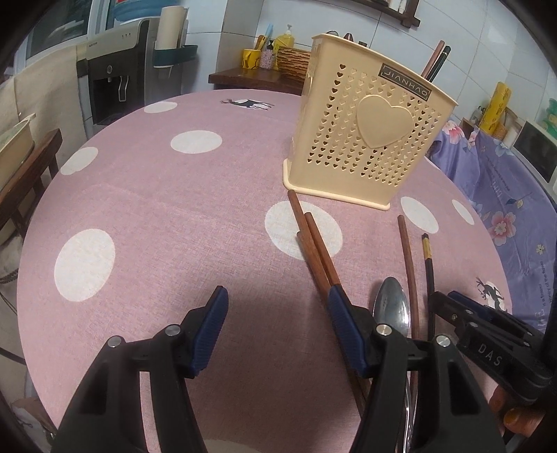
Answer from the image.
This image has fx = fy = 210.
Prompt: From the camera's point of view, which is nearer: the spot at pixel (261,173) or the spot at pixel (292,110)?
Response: The spot at pixel (261,173).

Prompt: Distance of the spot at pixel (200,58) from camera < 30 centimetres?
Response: No.

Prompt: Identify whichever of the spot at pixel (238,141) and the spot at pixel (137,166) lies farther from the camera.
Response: The spot at pixel (238,141).

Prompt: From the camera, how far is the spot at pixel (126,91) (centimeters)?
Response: 47.4 centimetres.

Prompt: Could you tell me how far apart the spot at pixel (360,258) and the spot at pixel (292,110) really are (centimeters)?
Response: 36.1 centimetres.

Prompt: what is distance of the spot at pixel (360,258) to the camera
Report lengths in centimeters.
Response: 17.6 centimetres.

